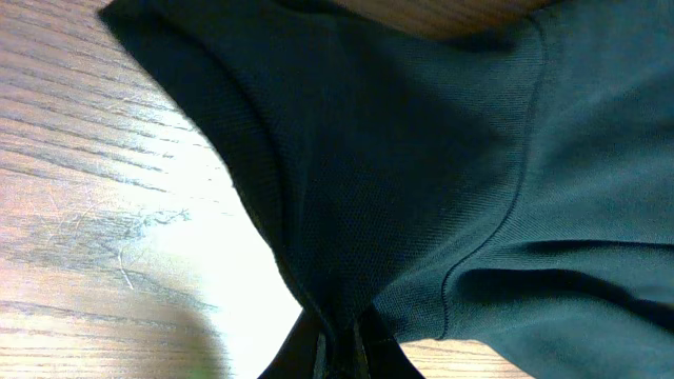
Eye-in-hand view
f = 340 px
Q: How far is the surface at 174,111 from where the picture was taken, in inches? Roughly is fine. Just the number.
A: 6
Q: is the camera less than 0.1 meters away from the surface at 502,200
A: No.
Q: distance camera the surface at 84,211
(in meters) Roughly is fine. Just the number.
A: 0.16
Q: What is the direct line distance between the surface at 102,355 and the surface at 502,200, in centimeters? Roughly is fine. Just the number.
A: 23
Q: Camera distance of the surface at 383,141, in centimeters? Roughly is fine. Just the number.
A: 15
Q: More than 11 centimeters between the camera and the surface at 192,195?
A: Yes.
